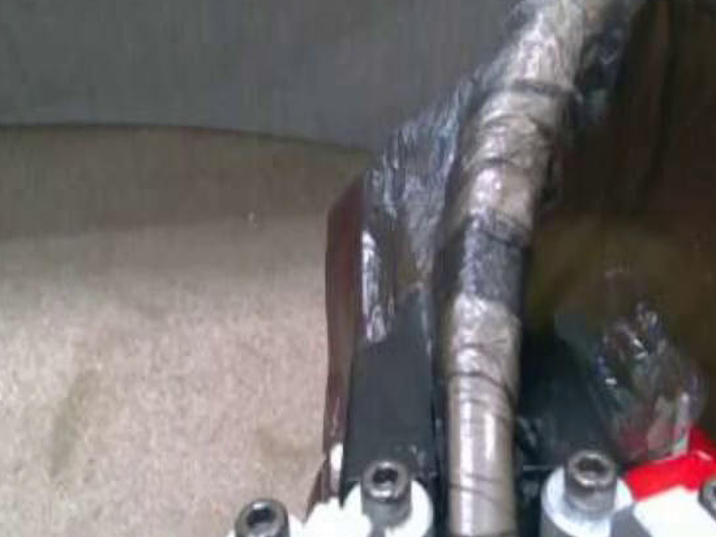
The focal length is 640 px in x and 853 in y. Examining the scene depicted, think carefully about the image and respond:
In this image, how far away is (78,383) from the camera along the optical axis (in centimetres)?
54.8

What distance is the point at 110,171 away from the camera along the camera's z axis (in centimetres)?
68.4

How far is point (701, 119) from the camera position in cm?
17.1

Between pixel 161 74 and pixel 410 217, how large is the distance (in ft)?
1.932

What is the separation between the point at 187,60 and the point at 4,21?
17.3 cm

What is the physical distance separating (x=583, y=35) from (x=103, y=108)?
2.177ft

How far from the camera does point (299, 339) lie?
573 millimetres

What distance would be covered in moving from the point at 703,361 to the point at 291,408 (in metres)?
0.374

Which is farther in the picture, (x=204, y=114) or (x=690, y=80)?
(x=204, y=114)

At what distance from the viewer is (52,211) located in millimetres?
654

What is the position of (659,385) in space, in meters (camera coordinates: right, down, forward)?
(0.097, 0.028, 0.197)

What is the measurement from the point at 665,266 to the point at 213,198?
1.745 ft

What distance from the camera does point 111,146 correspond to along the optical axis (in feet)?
2.305

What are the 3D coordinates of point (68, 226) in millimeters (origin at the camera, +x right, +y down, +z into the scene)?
(-287, -31, 644)

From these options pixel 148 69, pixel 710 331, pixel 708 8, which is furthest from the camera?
pixel 148 69

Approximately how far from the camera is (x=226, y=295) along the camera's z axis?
1.962 ft

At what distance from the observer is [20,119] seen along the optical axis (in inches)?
28.02

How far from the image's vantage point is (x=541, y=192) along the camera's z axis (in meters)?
0.126

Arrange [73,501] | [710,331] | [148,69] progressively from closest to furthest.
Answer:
[710,331], [73,501], [148,69]

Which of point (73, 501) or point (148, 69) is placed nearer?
point (73, 501)

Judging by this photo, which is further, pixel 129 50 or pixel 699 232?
pixel 129 50

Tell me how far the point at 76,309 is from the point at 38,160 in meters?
0.173

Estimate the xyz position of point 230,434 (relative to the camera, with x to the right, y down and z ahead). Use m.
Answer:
(-0.106, 0.103, 0.523)
